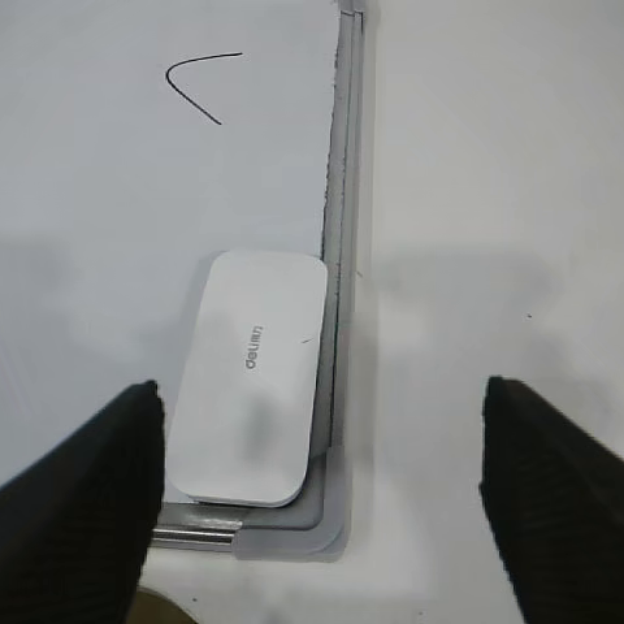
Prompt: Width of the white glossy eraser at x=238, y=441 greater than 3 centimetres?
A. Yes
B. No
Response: A. Yes

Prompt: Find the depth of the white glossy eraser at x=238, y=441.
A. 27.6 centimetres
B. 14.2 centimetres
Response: A. 27.6 centimetres

